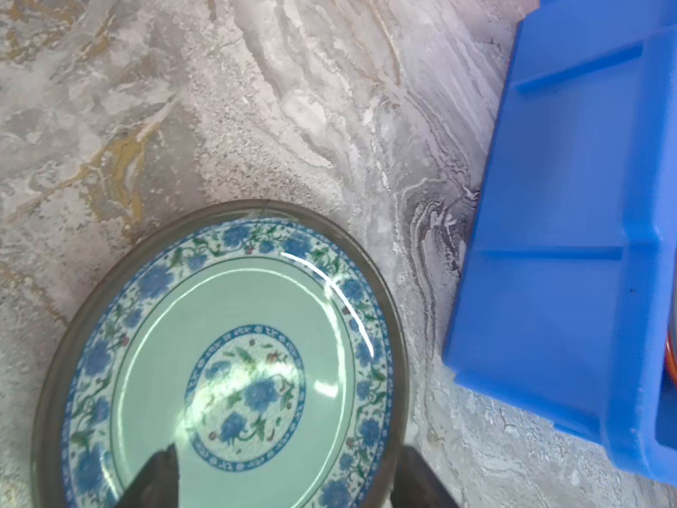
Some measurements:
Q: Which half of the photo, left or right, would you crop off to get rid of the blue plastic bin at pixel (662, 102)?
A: right
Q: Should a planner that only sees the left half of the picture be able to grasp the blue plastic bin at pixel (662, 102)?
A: no
